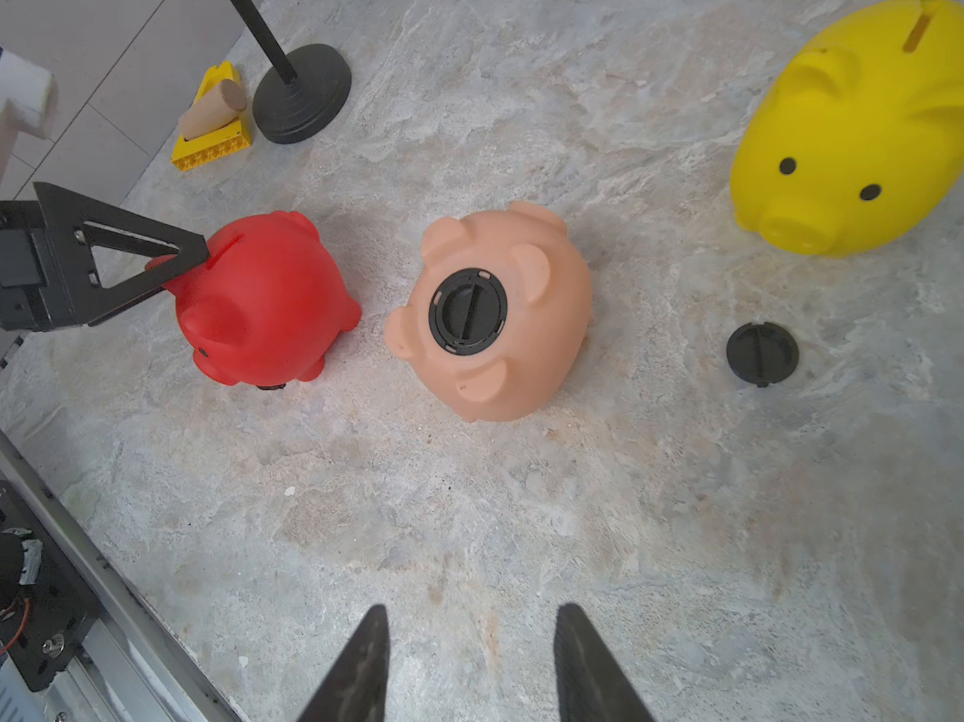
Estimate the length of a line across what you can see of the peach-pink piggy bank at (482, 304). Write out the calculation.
True size ≈ 9.6 cm
Endpoints: (419, 277), (580, 346)
Apparent size = √((580 − 419)² + (346 − 277)²) = 175 px
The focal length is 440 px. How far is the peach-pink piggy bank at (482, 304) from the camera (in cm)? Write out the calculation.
Depth = focal length × true size / apparent size = 440 × 9.6 / 175 = 24.1 cm
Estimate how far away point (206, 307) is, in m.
0.281
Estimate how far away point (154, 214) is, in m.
0.501
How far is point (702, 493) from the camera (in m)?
0.255
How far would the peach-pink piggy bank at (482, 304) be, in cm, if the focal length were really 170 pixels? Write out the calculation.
Depth = focal length × true size / apparent size = 170 × 9.6 / 175 = 9.3 cm
